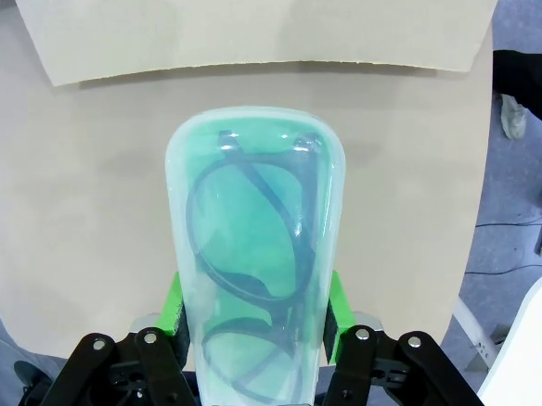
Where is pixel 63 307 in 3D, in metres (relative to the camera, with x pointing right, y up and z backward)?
(-0.250, -0.125, -0.336)

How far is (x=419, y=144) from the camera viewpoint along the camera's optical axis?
0.900ft

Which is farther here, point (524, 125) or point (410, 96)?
point (524, 125)

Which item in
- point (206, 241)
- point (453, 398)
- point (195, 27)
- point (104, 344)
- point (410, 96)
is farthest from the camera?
point (410, 96)

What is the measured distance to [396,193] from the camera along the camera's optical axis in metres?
0.292

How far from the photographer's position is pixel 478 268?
4.587ft

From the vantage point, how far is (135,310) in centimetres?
33.5

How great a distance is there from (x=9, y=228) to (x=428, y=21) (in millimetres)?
446

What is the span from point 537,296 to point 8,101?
703mm

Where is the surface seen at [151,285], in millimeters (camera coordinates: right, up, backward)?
(-122, -84, -323)

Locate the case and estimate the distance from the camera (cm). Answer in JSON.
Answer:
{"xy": [251, 188], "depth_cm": 10.7}

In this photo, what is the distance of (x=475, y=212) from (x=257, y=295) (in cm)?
28.4

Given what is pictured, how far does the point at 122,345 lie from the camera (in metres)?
0.096

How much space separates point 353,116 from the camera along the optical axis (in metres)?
0.266

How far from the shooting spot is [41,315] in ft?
1.123

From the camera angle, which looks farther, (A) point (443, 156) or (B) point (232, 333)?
(A) point (443, 156)

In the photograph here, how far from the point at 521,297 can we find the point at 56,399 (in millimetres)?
2108

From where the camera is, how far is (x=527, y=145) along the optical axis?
3.865ft
